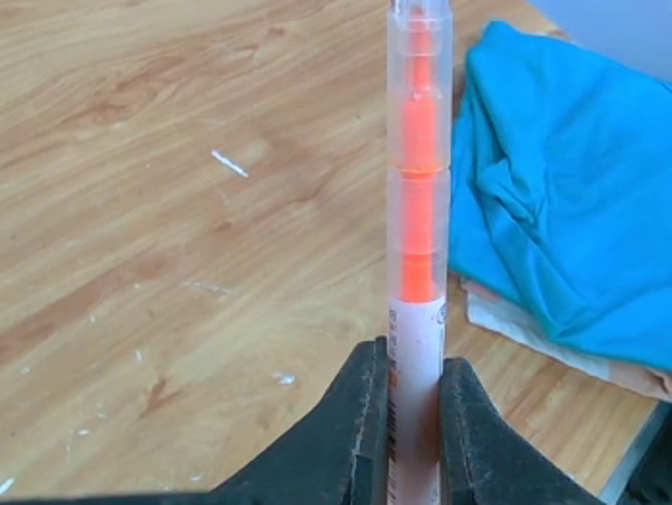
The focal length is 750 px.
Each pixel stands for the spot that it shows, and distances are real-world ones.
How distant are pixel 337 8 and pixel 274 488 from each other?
0.553 metres

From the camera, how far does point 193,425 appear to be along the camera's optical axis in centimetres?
37.0

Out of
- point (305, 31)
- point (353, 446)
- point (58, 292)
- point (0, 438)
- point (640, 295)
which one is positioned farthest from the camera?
point (305, 31)

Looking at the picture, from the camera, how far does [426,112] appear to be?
0.107 m

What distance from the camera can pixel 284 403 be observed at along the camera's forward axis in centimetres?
39.1

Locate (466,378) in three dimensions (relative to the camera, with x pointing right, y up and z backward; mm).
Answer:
(22, -21, -124)

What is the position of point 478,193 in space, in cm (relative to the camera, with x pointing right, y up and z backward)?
(9.3, 3.8, -48.2)

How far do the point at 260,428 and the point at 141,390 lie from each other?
60 mm

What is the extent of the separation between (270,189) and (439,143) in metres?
0.363

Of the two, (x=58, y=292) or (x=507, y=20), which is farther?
(x=507, y=20)

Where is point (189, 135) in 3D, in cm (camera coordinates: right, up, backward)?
(-8.8, 7.1, -47.2)

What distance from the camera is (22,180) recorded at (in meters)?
0.419

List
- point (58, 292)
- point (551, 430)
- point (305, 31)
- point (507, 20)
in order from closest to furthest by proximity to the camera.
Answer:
1. point (58, 292)
2. point (551, 430)
3. point (305, 31)
4. point (507, 20)

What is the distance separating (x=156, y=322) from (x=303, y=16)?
0.285m

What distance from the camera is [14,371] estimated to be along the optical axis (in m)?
0.360

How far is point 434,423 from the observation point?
129 mm

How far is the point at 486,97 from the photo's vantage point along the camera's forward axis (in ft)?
1.731

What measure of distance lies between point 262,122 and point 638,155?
28.4cm

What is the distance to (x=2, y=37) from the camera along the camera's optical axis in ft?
1.541

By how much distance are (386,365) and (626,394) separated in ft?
1.256

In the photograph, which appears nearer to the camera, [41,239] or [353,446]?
[353,446]

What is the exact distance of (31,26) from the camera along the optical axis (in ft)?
1.581

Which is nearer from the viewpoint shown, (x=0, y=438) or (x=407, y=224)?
(x=407, y=224)
